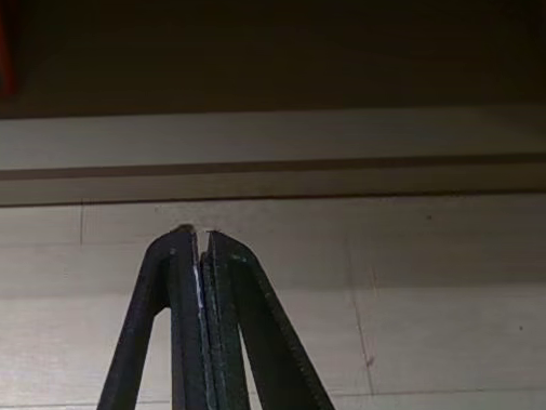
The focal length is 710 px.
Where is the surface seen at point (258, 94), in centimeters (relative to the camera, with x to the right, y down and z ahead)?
(-2.1, -12.9, 86.3)

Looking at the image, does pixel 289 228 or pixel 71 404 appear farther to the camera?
pixel 289 228

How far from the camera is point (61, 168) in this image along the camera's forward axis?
2.518ft

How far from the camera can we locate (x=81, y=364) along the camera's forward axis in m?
0.72

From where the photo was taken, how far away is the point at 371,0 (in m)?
0.97

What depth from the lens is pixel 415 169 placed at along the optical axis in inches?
33.81

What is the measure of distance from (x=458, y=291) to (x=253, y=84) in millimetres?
336

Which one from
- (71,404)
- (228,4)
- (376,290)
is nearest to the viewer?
(71,404)

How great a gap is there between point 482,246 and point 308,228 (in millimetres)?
203

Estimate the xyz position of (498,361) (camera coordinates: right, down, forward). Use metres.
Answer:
(0.238, 0.170, 0.799)

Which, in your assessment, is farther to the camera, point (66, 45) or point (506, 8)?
point (506, 8)

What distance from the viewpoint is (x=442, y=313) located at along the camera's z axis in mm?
823

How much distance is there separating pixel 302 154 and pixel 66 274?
0.983 ft

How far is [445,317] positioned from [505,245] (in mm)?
128

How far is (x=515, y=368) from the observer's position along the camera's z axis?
0.80 meters

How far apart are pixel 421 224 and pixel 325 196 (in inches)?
4.58

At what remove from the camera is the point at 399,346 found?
792 mm

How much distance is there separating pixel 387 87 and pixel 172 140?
26.8 cm

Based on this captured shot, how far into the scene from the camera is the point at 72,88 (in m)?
0.83

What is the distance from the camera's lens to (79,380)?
0.71 m

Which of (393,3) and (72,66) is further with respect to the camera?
(393,3)

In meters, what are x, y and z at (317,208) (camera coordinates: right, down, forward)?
(0.049, 0.005, 0.877)

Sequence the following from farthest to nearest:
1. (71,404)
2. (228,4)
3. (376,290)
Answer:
(228,4), (376,290), (71,404)
